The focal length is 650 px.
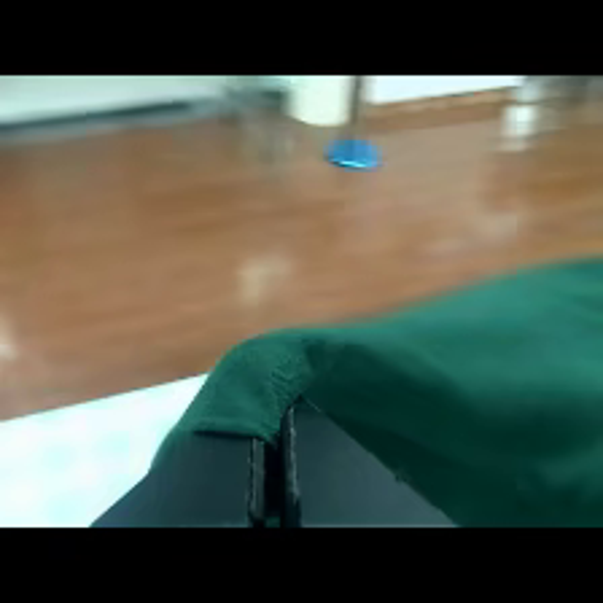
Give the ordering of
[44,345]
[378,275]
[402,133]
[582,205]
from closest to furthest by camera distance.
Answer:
[44,345] → [378,275] → [582,205] → [402,133]

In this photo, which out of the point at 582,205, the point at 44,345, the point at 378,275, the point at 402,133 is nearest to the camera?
the point at 44,345

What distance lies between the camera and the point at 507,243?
1.233 m

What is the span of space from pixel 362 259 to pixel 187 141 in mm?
545

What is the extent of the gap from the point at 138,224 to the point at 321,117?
0.581 m

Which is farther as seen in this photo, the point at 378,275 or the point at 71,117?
the point at 71,117

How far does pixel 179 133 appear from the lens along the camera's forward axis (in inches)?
58.74

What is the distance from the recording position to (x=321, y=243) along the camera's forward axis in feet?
3.979

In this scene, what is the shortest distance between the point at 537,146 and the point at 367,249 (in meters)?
0.606

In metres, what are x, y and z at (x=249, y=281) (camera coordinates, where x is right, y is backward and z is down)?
(-0.055, -1.126, -0.053)

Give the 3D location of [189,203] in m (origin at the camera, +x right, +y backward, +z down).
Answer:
(-0.181, -1.294, -0.218)

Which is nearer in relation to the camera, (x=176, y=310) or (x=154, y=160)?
(x=176, y=310)

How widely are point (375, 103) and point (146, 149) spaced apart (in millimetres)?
599

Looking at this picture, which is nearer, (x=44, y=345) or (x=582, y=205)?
(x=44, y=345)

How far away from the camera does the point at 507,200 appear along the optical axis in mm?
1346

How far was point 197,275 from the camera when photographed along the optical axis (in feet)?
3.713

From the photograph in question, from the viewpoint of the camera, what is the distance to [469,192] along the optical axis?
1.363 m

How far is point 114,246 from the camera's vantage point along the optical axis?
3.881ft

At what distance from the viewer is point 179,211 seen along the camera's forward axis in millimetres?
1272

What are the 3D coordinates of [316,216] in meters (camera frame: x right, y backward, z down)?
(0.071, -1.277, -0.188)

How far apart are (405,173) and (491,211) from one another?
0.207m

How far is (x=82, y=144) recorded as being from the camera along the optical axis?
1.439 metres

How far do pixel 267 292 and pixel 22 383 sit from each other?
1.360 feet
